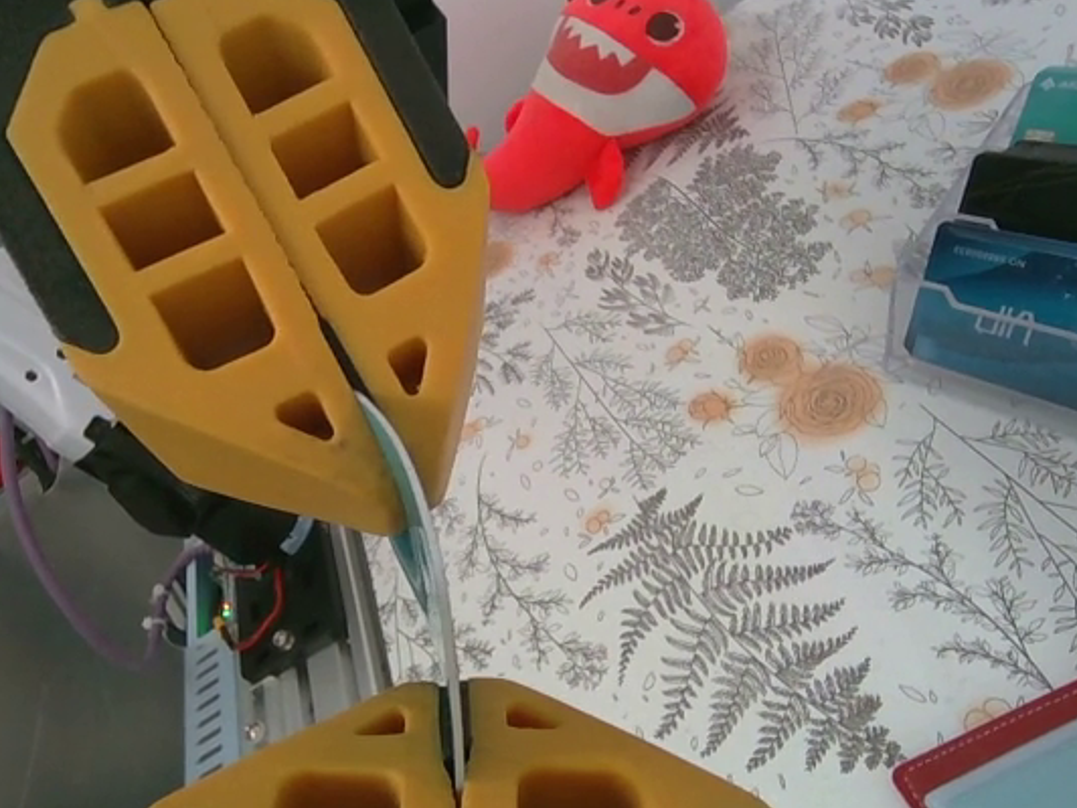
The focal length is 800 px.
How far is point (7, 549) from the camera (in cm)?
72.2
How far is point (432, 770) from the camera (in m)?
0.070
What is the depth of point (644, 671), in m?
0.344
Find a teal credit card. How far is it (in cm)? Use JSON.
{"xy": [1061, 112], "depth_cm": 32.2}
